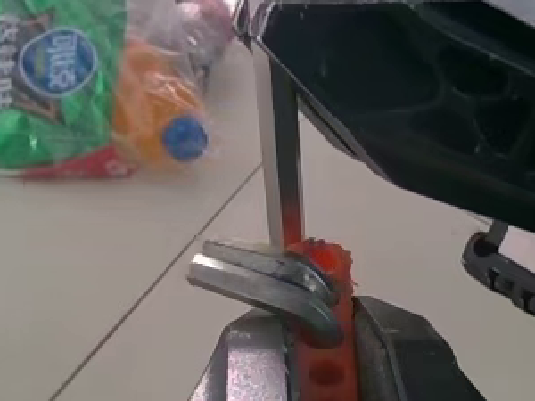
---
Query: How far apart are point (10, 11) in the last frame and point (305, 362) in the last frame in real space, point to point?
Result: 45.3 centimetres
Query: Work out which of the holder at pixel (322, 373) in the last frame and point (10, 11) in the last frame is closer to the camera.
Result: The holder at pixel (322, 373) in the last frame
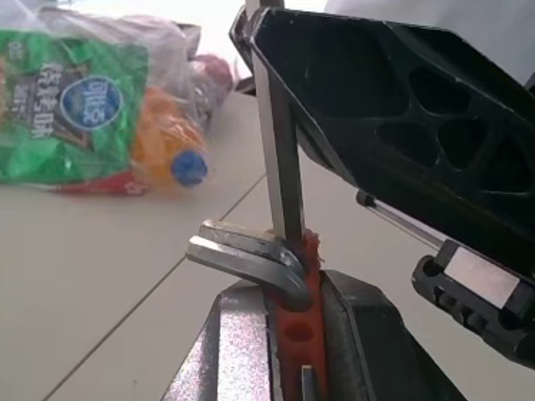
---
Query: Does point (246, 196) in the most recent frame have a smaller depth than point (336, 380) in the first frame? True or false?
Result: False
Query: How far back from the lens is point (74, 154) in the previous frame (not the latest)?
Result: 46.3 centimetres
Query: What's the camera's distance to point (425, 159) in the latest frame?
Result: 8.7 centimetres
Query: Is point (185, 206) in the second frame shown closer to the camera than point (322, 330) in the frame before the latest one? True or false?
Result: False
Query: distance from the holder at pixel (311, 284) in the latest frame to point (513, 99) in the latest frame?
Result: 4.3 centimetres
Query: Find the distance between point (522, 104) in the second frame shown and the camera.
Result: 9.2 centimetres
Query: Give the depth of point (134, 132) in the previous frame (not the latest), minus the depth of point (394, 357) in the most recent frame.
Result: 38.4 centimetres
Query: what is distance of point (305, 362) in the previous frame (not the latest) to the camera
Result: 8.0 centimetres
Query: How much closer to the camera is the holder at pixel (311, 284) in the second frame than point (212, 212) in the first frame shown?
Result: 37.2 centimetres
